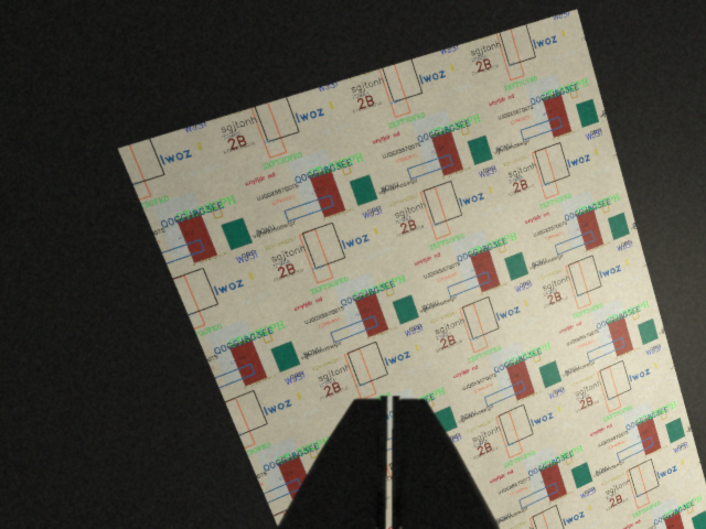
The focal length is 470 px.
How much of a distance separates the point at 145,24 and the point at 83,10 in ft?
0.072

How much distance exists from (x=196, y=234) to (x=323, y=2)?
4.34 inches

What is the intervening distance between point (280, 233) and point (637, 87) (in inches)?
7.21

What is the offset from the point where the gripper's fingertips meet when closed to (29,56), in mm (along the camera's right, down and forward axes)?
(-129, -107, 102)

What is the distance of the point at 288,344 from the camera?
21.1 centimetres

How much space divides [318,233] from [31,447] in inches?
5.65

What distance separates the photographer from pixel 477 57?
209mm

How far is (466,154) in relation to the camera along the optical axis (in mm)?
212

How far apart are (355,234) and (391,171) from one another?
3.2cm

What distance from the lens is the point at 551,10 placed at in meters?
0.210

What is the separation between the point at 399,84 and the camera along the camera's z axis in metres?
0.206

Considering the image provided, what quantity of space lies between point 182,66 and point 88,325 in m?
0.111

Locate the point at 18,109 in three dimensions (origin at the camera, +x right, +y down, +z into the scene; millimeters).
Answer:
(-126, -59, 193)

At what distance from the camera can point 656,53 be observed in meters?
0.217

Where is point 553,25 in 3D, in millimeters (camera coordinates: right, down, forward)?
(92, -110, 211)

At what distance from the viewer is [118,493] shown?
209mm

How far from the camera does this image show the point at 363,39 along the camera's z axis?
0.204 m

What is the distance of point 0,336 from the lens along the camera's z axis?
19.9 cm

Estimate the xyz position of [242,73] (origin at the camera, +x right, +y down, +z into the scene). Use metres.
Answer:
(-0.045, -0.079, 0.200)
